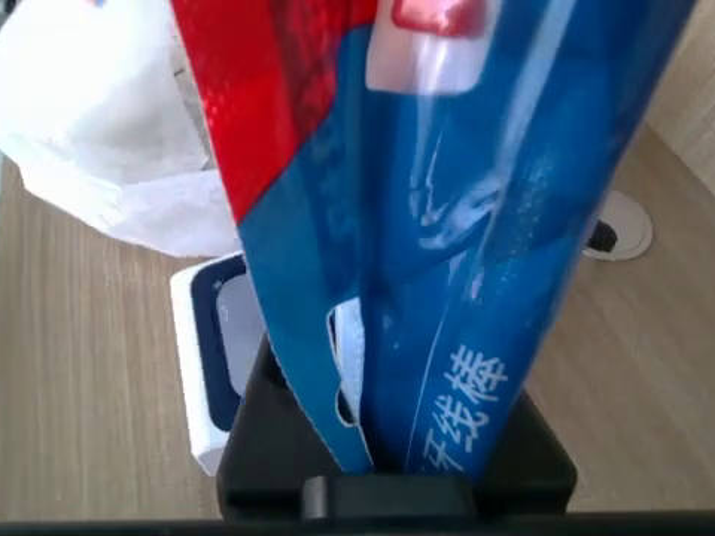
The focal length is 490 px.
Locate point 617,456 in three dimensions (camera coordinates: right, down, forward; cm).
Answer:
(12.8, 9.3, 25.2)

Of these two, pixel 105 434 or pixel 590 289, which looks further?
pixel 590 289

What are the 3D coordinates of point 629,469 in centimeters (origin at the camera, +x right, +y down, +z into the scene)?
(13.2, 9.9, 24.9)

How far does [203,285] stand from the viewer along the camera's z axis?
22.4cm

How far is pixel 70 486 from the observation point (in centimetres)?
22.4

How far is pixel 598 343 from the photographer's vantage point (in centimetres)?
28.5

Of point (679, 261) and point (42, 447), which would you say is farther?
point (679, 261)

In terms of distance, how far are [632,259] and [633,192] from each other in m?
0.06

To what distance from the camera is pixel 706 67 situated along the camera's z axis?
1.012 ft

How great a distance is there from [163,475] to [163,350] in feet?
0.22

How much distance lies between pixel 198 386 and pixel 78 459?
9.0 centimetres

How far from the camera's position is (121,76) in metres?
0.26

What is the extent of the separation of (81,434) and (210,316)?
0.10 metres

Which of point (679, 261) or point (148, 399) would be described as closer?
point (148, 399)

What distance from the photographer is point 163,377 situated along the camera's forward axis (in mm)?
255

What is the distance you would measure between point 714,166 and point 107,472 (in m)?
0.39

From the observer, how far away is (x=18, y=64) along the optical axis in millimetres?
274

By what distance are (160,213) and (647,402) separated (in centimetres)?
28.2

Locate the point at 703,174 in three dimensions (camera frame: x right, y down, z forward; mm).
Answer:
(217, -59, 326)

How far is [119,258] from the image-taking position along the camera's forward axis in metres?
0.29

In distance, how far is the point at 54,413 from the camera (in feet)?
0.79
